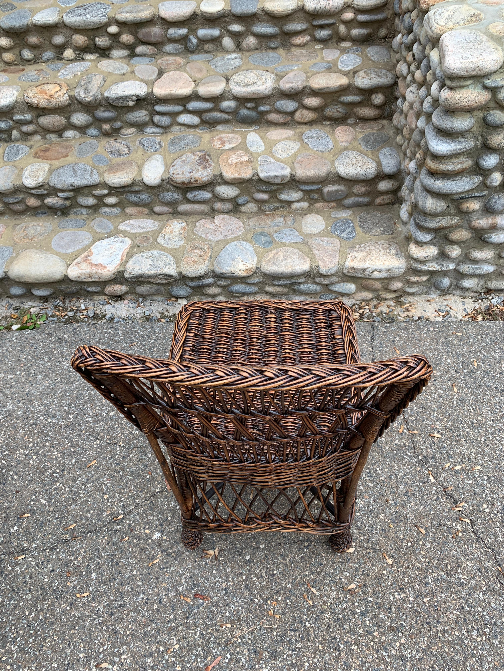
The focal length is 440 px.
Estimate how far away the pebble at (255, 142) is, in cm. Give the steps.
Opposite edges: (254, 132), (254, 152)
True size ≈ 12.3 cm
Size in pixels = 152 - 132 = 20 px
Distance = focal length × true size / size in pixels = 440 × 12.3 / 20 = 270.6 cm
